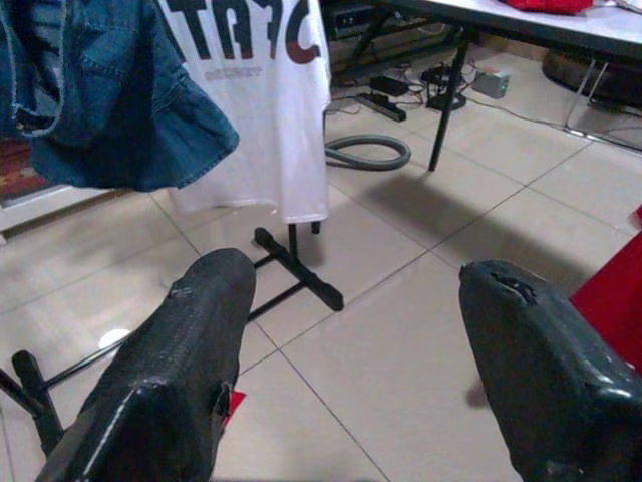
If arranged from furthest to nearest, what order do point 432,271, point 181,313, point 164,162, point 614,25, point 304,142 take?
point 432,271, point 304,142, point 164,162, point 614,25, point 181,313

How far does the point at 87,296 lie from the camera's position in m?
1.044

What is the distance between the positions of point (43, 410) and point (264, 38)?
819mm

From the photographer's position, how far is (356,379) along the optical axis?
34.77 inches

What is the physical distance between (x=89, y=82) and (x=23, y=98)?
7.3cm

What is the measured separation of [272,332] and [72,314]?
500 millimetres

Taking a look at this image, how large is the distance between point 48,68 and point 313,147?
41.4 centimetres

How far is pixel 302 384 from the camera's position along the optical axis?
0.880 meters

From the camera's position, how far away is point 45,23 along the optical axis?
494 millimetres

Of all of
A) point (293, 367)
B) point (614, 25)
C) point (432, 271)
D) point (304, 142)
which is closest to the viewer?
point (614, 25)

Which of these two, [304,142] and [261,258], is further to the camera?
[261,258]

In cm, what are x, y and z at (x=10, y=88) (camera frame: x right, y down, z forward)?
(-38.5, -18.6, 49.9)

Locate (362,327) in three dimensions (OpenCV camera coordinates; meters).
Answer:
(0.090, 0.208, 0.973)

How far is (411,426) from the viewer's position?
2.663ft

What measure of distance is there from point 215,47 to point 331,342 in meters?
0.651

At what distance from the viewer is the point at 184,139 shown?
60.3cm

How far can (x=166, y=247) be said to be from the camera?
1166 millimetres

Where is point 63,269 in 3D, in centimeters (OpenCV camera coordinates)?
(-71.5, 8.0, 111.2)

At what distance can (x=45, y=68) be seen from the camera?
19.82 inches

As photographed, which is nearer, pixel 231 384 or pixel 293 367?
pixel 231 384

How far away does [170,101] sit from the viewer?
565 mm

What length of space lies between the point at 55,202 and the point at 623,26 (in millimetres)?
1358

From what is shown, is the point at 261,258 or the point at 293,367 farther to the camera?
the point at 261,258
